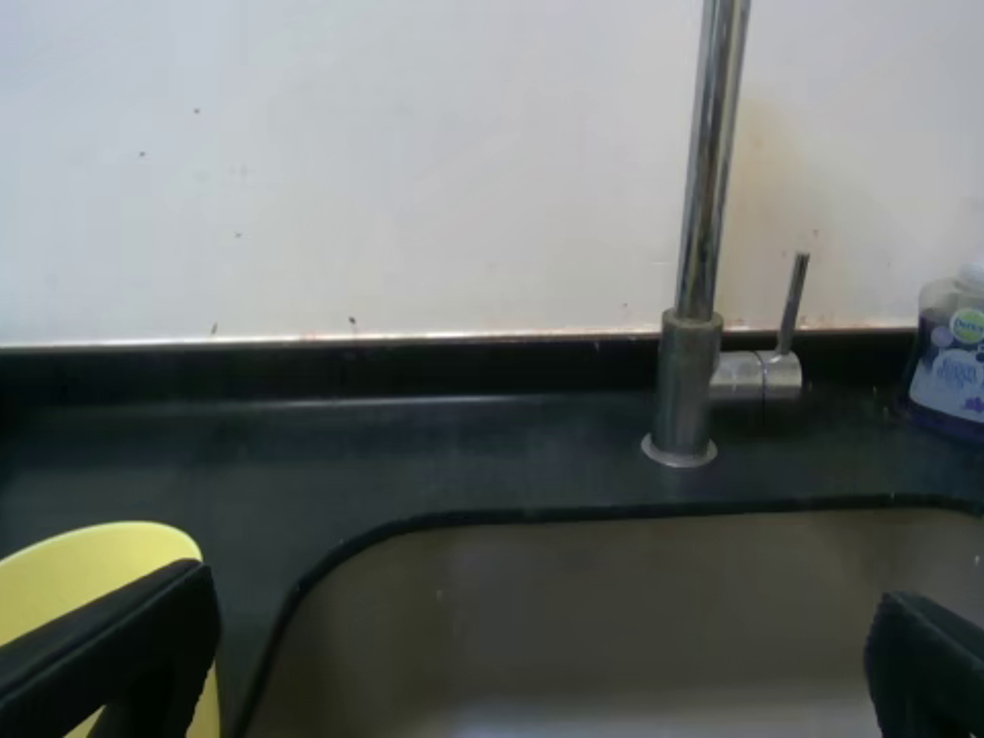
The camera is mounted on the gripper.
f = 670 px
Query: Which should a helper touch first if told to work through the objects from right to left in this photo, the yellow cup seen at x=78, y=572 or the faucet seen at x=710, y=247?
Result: The faucet.
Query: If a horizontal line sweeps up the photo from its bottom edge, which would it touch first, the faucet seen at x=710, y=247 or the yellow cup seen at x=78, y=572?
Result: The yellow cup.
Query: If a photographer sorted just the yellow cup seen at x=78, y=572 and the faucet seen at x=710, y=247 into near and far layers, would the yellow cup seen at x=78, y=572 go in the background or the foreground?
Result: The foreground.
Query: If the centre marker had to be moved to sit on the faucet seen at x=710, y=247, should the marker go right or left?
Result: Right.
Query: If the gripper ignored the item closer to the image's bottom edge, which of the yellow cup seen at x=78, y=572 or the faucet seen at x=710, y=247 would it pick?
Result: The faucet.
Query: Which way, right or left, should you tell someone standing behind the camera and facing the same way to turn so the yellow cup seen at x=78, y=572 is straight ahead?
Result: Left.
